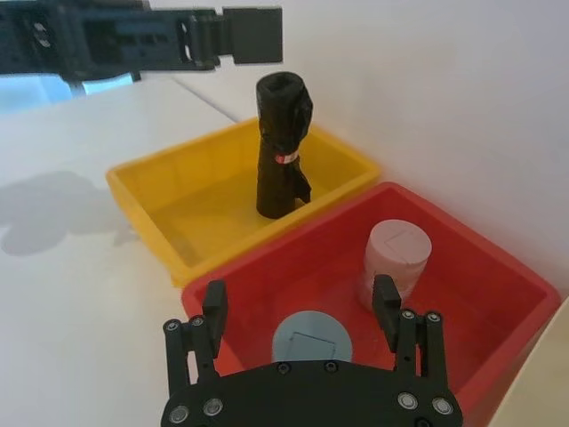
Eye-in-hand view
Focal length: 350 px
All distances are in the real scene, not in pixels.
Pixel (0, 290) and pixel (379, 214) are 38.3 cm apart.
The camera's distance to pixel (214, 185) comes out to 44.7 cm.
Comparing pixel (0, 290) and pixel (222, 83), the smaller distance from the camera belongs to pixel (0, 290).
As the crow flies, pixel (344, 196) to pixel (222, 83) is 34.8 cm.
